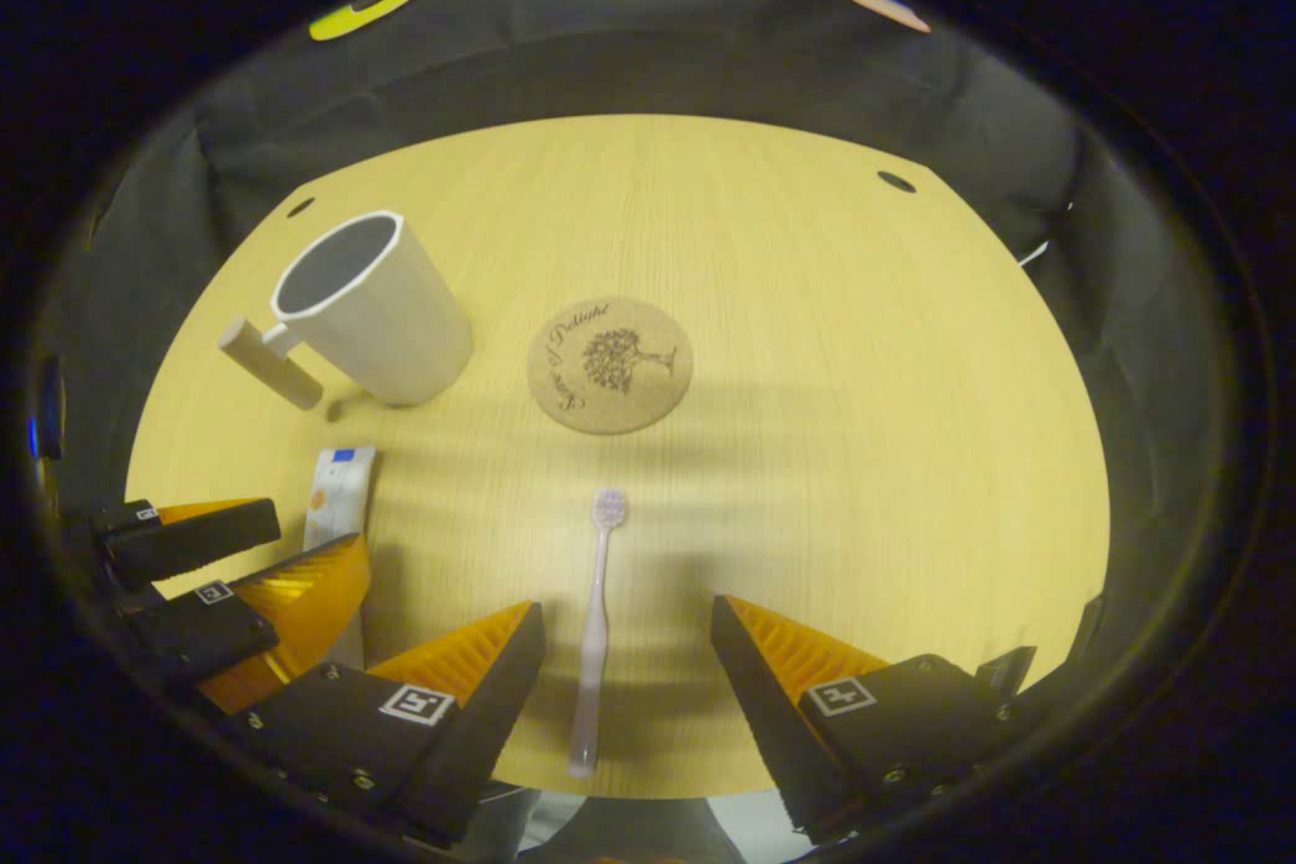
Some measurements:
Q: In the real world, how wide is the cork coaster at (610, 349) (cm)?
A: roughly 8.5 cm
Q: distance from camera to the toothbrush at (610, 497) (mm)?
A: roughly 180 mm
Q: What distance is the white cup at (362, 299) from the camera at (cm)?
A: roughly 12.4 cm
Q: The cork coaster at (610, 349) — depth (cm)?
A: roughly 20.7 cm
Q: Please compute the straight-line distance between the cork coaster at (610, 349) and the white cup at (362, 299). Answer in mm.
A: roughly 126 mm
